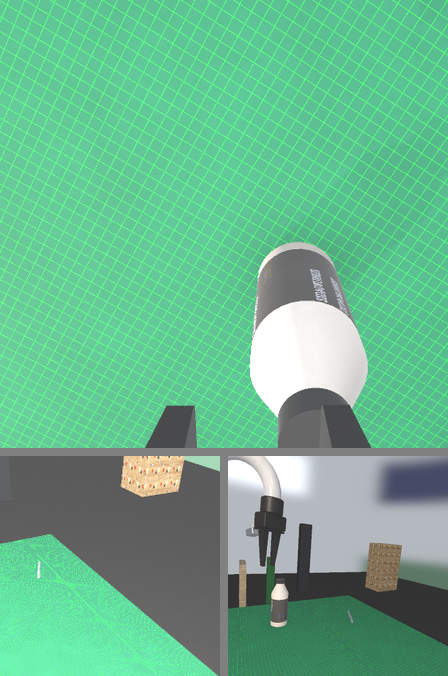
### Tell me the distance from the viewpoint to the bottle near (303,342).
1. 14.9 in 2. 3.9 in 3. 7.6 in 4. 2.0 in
3

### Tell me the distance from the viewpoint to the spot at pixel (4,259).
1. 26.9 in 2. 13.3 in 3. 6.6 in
2

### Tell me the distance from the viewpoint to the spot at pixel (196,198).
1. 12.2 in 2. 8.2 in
1

